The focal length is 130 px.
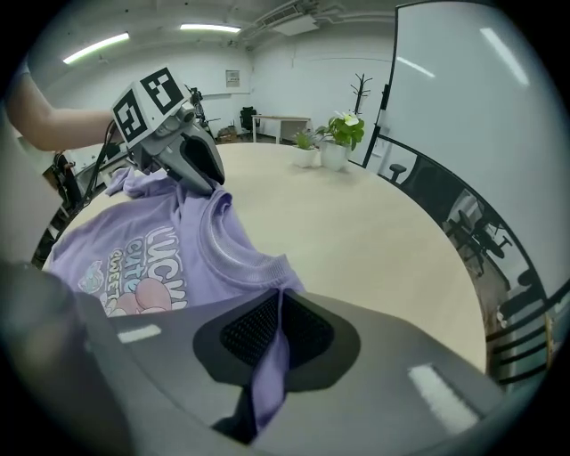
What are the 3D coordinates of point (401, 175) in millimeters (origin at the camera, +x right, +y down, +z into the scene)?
(2084, -854, 1832)

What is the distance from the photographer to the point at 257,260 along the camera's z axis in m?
0.128

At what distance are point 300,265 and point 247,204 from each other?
0.413ft

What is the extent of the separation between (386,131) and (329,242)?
0.877 m

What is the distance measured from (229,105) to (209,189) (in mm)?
5048

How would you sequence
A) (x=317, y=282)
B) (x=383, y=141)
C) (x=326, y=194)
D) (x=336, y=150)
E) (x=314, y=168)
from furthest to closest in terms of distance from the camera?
(x=383, y=141) → (x=314, y=168) → (x=336, y=150) → (x=326, y=194) → (x=317, y=282)

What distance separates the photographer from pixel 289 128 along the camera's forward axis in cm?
314.2

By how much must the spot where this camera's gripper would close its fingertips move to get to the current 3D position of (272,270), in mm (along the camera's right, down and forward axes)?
(-3, -9, 16)

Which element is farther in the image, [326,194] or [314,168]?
[314,168]

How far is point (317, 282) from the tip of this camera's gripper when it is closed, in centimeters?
4.7

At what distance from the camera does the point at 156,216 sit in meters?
0.159

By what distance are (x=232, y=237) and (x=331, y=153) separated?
0.303 m

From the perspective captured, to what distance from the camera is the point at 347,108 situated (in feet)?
6.247

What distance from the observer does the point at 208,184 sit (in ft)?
0.627

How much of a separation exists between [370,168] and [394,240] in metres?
2.592

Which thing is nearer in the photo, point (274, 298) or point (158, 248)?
point (274, 298)

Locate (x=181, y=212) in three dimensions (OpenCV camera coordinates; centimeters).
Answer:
(-13.9, -1.6, 16.0)

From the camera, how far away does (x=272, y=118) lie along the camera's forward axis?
2.284 m

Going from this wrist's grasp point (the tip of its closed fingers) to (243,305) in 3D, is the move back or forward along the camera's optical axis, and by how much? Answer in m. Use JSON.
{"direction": "back", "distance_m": 0.027}

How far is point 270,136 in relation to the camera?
392.9 centimetres

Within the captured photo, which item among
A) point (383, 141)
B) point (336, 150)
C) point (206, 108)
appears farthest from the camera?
point (206, 108)

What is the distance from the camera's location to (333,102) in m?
2.033

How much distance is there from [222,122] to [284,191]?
16.155 ft

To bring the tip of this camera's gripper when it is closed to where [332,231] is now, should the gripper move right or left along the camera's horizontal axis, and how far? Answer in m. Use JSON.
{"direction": "right", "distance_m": 0.076}

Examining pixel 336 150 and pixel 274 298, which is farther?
pixel 336 150

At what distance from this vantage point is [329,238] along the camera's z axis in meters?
0.168

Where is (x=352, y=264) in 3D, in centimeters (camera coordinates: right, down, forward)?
(8.0, 4.7, 14.1)
